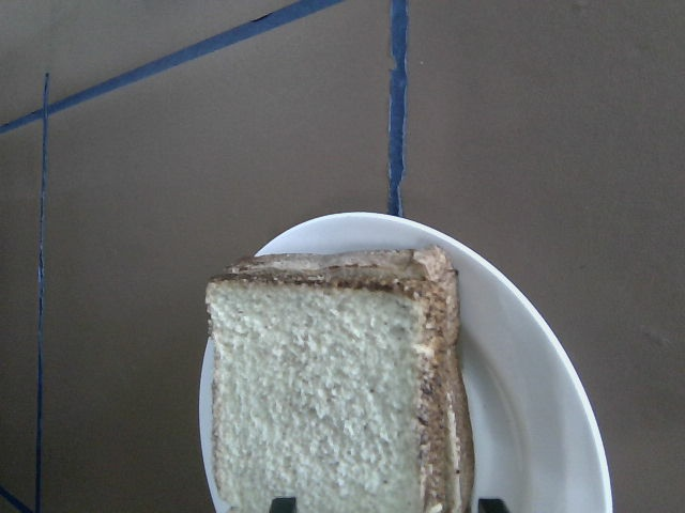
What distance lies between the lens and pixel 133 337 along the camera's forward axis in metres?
0.385

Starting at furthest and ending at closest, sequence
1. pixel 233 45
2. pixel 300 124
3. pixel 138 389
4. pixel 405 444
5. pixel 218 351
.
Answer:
pixel 138 389 → pixel 233 45 → pixel 300 124 → pixel 218 351 → pixel 405 444

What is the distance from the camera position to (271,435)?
201mm

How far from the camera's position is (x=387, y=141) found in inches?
9.63

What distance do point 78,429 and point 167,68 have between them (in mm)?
319

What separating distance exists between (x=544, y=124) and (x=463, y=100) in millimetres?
38

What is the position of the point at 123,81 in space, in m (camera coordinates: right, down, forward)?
(-0.178, -0.140, 0.400)

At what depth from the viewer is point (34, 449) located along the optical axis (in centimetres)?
49.1

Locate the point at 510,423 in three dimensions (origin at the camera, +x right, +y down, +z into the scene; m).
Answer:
(0.063, 0.064, 0.189)

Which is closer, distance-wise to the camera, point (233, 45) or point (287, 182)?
point (287, 182)

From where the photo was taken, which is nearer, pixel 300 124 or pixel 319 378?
pixel 319 378

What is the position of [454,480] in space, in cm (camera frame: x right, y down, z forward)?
(4.2, 8.5, 18.6)

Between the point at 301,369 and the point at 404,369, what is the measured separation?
43mm

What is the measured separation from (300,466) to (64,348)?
356 mm

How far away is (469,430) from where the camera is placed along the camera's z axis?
0.647ft

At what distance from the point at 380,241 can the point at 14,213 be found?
0.496 meters

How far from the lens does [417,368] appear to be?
0.556 ft

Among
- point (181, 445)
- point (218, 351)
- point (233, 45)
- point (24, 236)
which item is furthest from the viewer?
point (24, 236)

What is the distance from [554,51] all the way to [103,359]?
395mm

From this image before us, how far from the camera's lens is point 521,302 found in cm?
17.2

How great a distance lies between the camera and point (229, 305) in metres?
0.211

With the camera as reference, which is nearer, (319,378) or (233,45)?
(319,378)

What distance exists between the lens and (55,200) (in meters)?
0.473
